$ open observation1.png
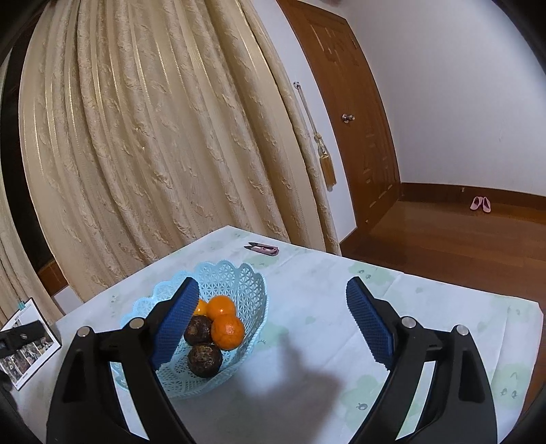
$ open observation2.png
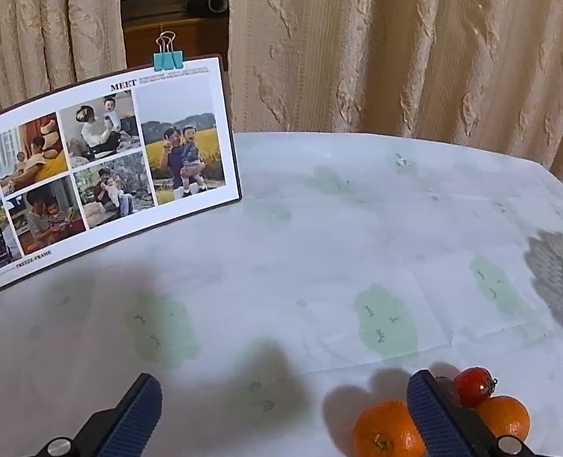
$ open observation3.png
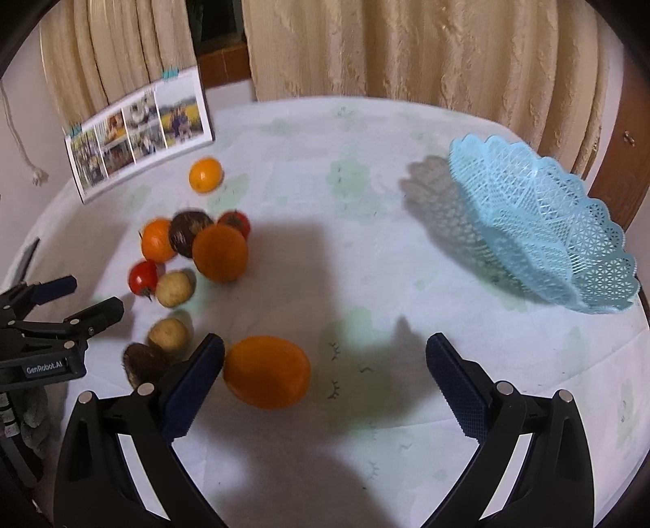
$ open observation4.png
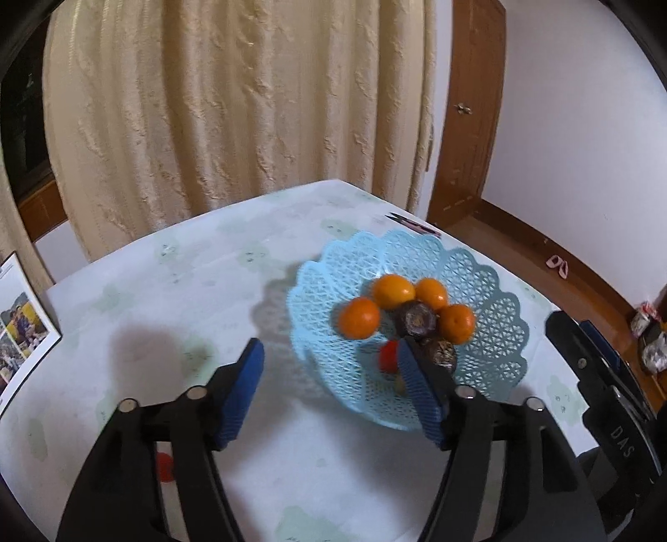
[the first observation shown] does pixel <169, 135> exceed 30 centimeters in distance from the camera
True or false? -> True.
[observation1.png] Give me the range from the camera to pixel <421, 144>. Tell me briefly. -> That's 161.6 centimeters.
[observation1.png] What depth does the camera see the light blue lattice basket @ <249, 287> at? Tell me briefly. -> The light blue lattice basket @ <249, 287> sits about 25.0 centimeters away.
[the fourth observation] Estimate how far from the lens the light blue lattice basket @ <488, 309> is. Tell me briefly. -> I'd estimate 22.7 centimeters.
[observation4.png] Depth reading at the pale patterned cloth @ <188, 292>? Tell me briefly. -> Looks like 27.9 centimeters.
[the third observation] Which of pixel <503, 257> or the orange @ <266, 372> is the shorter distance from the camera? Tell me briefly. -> The orange @ <266, 372> is closer to the camera.
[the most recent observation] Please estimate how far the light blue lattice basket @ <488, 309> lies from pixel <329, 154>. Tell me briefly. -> I get 65.4 centimeters.
